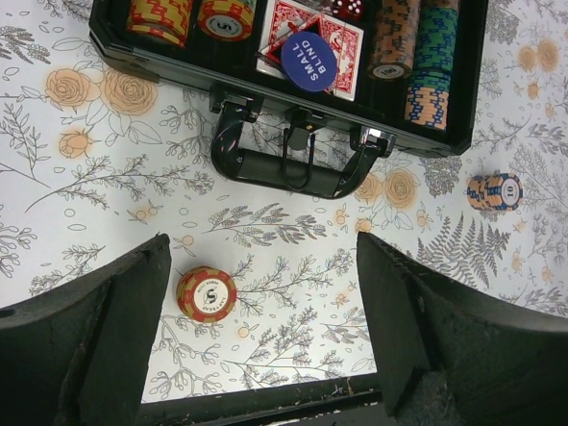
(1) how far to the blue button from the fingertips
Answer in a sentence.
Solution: The gap is 18.7 cm.
